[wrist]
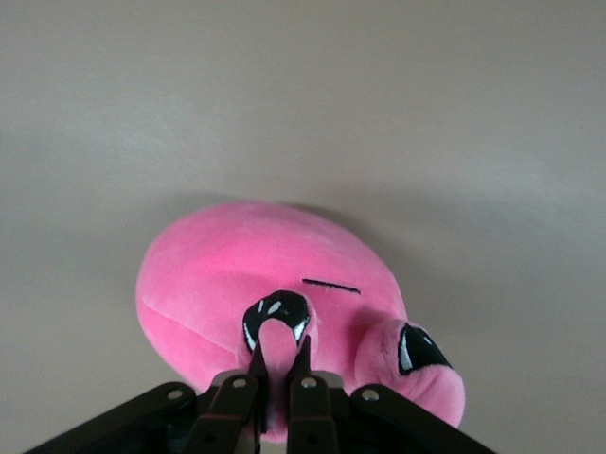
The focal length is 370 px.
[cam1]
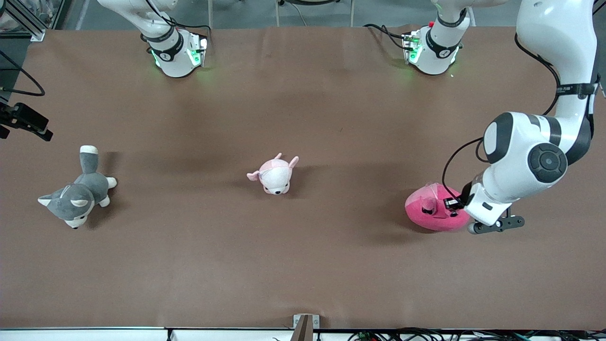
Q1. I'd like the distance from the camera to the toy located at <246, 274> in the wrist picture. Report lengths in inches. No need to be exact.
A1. 8

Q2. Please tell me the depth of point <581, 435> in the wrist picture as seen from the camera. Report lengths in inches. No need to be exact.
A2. 14

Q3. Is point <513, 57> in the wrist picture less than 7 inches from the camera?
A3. no

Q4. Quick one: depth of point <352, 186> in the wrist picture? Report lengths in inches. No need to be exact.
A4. 13

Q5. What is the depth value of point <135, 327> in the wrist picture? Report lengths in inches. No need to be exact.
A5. 13

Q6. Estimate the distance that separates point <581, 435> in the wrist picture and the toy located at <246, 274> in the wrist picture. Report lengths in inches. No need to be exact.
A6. 15

